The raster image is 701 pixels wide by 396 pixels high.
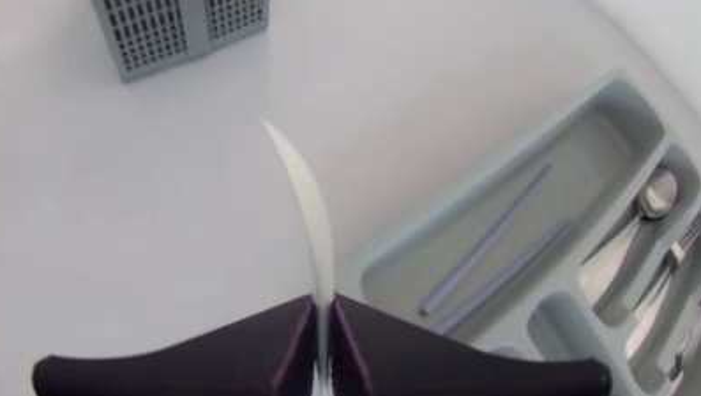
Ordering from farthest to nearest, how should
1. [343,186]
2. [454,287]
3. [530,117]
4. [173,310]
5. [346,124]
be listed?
[530,117], [346,124], [343,186], [454,287], [173,310]

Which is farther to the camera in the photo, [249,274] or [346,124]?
[346,124]

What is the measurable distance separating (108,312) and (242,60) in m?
0.225

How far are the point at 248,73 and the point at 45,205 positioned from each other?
195mm

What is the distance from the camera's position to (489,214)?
288 millimetres

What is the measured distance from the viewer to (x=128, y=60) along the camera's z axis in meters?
0.278

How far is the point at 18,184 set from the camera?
0.235 metres

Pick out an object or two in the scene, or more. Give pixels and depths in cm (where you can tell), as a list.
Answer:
- knife [304,207]
- tray [482,175]: 24.7 cm

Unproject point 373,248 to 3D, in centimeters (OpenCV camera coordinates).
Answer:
(1.3, 2.8, 22.4)

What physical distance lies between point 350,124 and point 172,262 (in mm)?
165

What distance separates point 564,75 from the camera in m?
0.388

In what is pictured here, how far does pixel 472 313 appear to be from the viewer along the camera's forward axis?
0.246 m

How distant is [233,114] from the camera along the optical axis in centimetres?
29.3

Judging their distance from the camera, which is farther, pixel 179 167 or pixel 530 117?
pixel 530 117

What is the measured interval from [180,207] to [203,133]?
0.202ft

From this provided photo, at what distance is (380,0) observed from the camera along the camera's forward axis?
15.23 inches

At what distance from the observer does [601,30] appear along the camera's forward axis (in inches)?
18.23

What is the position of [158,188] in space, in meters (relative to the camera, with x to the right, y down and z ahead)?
(-0.133, -0.007, 0.256)
